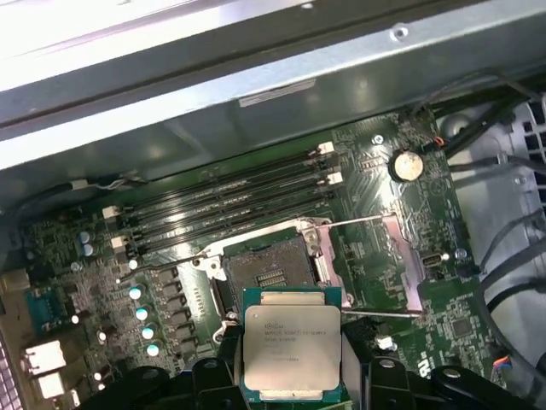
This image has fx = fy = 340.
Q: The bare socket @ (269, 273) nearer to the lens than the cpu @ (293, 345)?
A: no
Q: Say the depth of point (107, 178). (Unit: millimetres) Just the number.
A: 209
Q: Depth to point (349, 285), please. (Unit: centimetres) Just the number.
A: 24.2
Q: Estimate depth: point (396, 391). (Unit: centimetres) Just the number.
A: 9.4
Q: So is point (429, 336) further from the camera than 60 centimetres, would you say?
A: no
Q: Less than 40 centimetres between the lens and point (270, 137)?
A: yes
